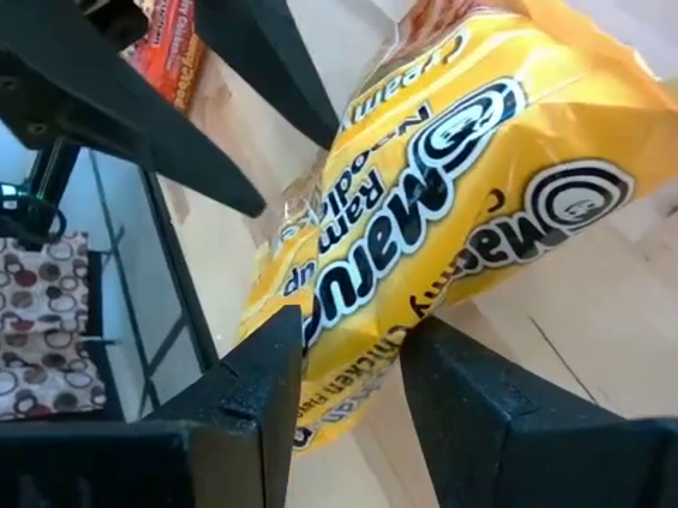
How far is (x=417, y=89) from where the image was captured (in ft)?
0.33

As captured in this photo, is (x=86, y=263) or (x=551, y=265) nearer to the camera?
(x=551, y=265)

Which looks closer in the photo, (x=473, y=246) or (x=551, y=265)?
(x=473, y=246)

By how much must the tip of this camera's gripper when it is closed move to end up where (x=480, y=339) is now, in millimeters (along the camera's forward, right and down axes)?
(43, 42, 10)

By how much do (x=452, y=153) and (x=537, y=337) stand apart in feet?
0.27

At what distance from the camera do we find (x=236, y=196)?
124mm

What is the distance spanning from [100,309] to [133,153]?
2.69 m

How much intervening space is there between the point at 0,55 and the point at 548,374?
16.8cm

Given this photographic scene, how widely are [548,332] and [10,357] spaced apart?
2.49 meters

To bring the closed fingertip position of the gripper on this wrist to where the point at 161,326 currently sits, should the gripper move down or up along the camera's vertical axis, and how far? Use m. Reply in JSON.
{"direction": "down", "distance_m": 0.327}

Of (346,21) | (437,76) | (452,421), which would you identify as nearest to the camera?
(452,421)

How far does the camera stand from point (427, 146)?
0.293 ft

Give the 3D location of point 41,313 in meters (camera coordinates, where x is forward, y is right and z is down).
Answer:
(2.221, -1.505, 0.304)

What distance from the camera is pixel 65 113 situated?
12.9 centimetres

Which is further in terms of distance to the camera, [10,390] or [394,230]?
[10,390]

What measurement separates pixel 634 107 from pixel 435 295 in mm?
42

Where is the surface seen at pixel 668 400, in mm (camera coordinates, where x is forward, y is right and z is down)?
(118, 82, 37)

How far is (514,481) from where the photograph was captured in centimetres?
5.8

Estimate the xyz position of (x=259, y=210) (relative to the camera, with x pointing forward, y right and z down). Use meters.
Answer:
(0.128, -0.023, -0.012)

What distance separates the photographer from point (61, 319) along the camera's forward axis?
227.1 cm

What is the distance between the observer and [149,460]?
0.03m

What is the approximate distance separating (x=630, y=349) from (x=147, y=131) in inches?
5.49

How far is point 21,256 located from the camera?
2.31m

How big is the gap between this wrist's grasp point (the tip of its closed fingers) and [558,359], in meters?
0.07

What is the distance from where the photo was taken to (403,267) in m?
0.09

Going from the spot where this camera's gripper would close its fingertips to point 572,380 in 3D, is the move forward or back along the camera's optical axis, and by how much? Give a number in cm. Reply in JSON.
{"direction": "forward", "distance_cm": 2.3}

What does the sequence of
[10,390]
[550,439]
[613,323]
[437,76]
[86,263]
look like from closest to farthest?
[550,439] < [437,76] < [613,323] < [10,390] < [86,263]
